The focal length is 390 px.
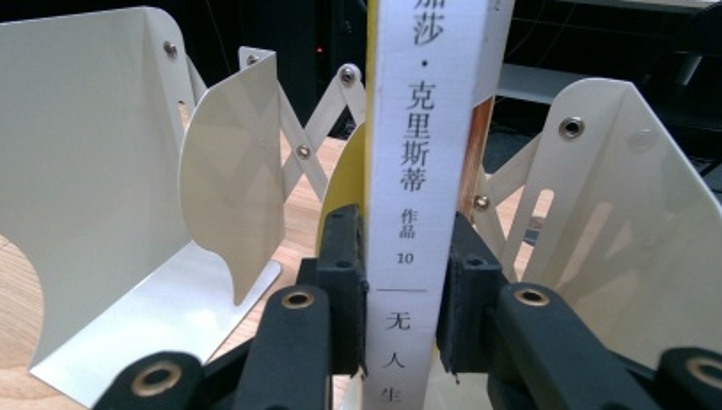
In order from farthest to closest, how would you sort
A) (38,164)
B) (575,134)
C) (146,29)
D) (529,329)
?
(146,29) > (38,164) > (575,134) > (529,329)

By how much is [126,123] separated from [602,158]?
0.257 metres

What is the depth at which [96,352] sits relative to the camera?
0.228m

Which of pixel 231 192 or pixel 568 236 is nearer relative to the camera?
pixel 568 236

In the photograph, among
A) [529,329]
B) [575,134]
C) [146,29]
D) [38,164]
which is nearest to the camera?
[529,329]

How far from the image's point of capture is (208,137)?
0.194 metres

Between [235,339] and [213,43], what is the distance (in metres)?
1.414

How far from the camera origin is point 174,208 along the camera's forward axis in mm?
286

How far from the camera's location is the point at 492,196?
0.673 feet

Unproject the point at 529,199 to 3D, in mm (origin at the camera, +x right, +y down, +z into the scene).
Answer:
(83, -3, 190)

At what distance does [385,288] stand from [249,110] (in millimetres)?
165

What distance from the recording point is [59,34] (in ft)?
0.609

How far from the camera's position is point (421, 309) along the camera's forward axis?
8.0 cm

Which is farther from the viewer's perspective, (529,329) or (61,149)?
(61,149)

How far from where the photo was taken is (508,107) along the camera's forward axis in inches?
74.46

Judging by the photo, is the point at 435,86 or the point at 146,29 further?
the point at 146,29

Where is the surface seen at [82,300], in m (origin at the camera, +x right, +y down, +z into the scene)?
(-0.171, 0.059, 0.234)

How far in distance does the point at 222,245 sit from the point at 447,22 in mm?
206

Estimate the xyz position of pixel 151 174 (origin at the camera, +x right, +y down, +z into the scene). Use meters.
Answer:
(-0.142, -0.020, 0.260)

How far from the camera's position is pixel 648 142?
145 millimetres

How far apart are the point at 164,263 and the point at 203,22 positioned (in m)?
1.306

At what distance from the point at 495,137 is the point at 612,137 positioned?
75.06 inches

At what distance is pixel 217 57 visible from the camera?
143.3cm
